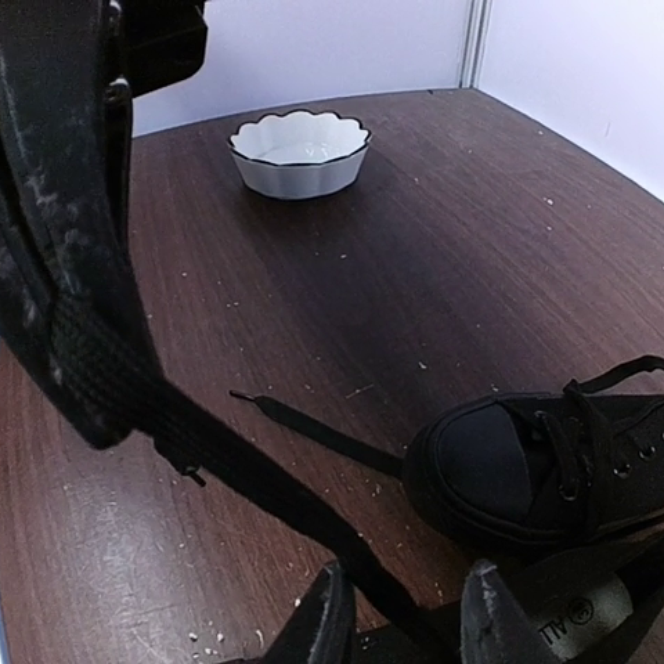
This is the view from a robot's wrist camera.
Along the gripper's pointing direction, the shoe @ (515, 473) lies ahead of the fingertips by 9.1 cm.
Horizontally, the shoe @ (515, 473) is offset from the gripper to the right.
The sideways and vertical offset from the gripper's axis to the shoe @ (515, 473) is 4.8 cm right and 4.9 cm down.
